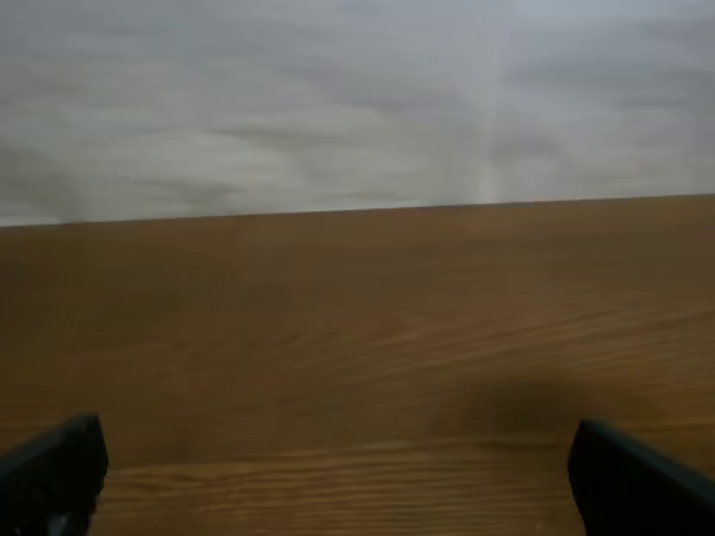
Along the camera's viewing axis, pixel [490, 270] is 511 mm out.
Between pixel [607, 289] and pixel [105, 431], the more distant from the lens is pixel [607, 289].
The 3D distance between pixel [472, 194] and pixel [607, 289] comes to 235 mm.
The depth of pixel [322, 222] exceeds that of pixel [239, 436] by 300 mm.
